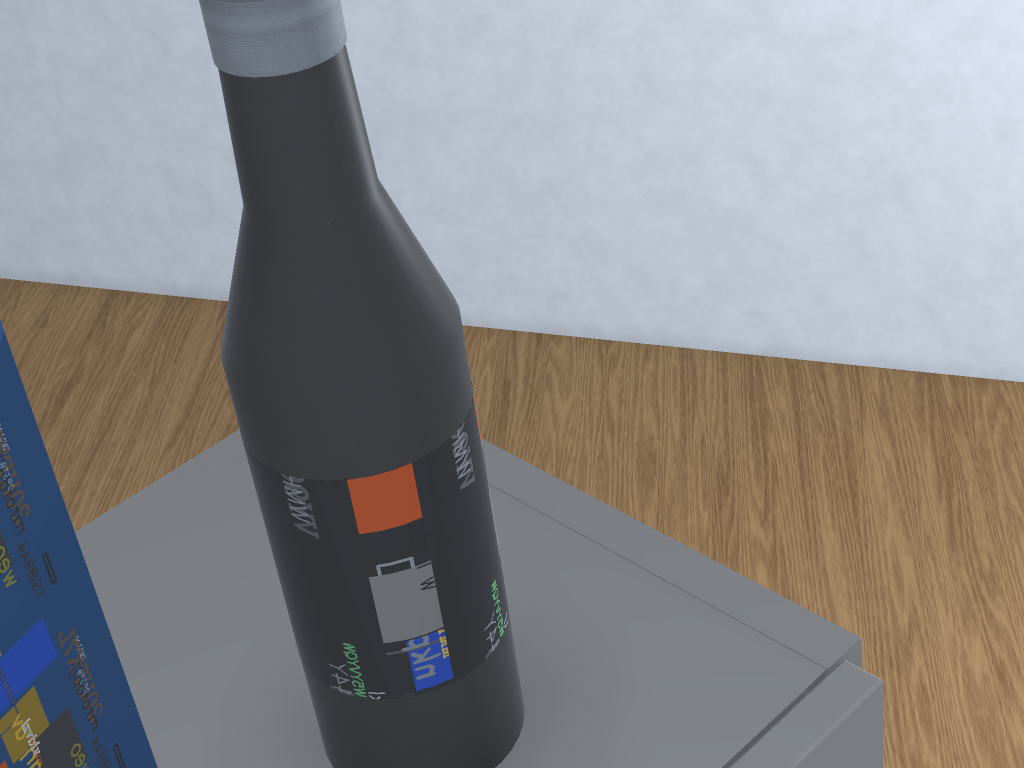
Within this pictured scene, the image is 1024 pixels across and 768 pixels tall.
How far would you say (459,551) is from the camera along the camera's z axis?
16.99 inches

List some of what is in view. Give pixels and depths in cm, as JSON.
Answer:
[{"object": "bottle", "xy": [357, 414], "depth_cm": 39.5}]

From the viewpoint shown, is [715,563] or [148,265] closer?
[715,563]

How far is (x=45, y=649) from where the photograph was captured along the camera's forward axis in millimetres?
368

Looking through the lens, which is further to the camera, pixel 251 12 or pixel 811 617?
pixel 811 617

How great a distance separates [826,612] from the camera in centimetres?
275.3

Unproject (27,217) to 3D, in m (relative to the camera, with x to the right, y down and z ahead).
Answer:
(-1.104, -0.379, 3.838)

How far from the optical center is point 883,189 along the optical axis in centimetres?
305.4

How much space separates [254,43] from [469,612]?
164 millimetres

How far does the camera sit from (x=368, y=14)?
10.531ft

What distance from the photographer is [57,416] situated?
3.483 m

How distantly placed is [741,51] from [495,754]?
2642 millimetres

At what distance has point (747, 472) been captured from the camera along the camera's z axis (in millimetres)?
3070

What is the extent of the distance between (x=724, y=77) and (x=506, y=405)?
772mm

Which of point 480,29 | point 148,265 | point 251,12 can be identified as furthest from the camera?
point 148,265

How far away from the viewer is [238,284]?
0.397 m

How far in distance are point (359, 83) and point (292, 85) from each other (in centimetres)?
300.4

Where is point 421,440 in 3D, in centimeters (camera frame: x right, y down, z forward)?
(-2.2, 1.4, 40.6)
